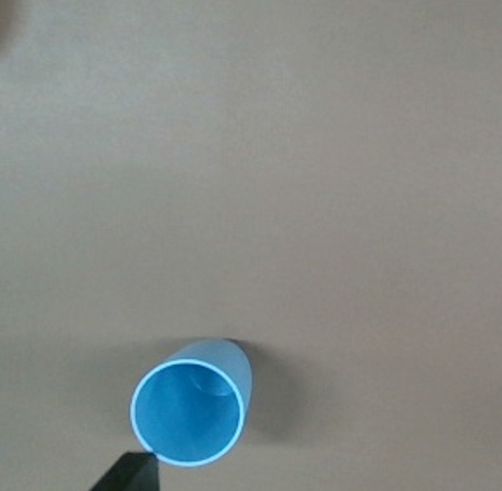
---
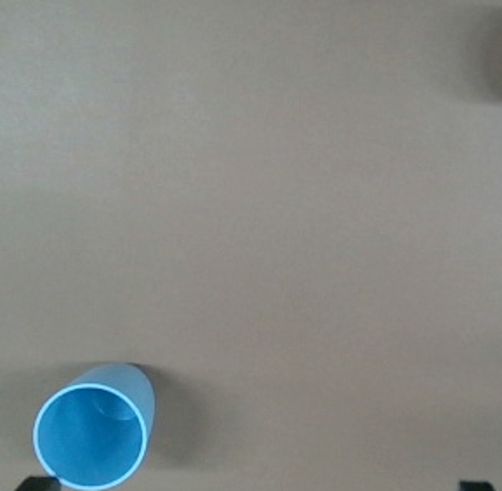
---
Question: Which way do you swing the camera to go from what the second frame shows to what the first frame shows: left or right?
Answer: left

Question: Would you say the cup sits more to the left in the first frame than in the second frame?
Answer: no

